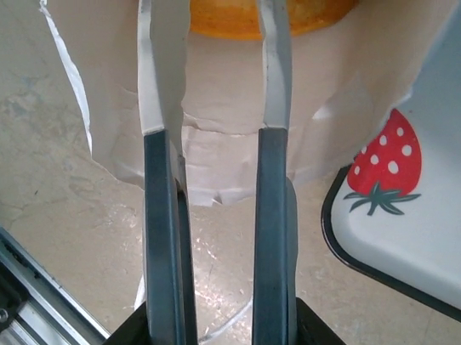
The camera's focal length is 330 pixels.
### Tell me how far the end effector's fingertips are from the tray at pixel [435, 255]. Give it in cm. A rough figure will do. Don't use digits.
twenty-four centimetres

